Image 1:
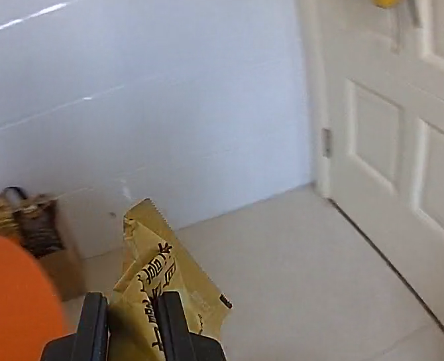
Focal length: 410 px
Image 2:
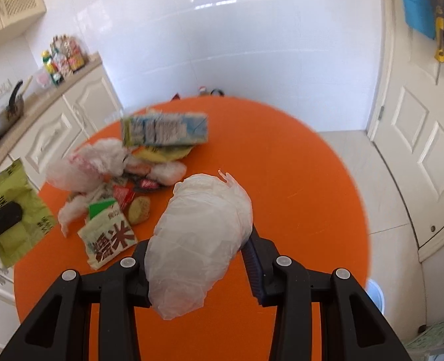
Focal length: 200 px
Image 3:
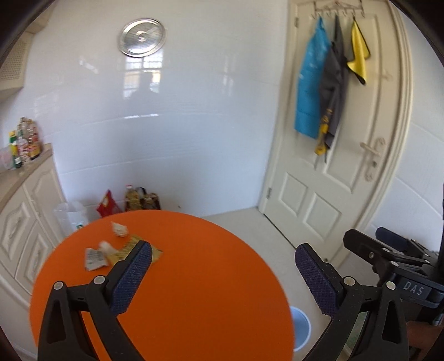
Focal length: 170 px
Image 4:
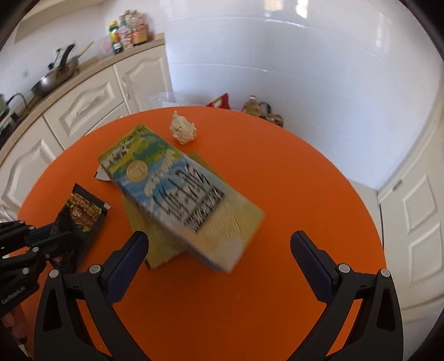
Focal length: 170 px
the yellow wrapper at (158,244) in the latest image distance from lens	0.13 metres.
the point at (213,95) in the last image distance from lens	0.98 metres.
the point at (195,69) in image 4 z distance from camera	0.86 metres.
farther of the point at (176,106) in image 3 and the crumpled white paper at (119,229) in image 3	The point at (176,106) in image 3.
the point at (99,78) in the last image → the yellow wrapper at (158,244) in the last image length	0.81 metres.
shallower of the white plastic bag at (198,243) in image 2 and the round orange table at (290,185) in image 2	The white plastic bag.
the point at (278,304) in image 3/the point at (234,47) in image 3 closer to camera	The point at (278,304) in image 3.
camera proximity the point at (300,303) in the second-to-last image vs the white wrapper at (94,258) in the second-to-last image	The white wrapper at (94,258) in the second-to-last image.
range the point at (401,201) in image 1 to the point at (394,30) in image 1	0.47 metres.
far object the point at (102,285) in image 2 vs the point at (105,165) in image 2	The point at (105,165) in image 2.
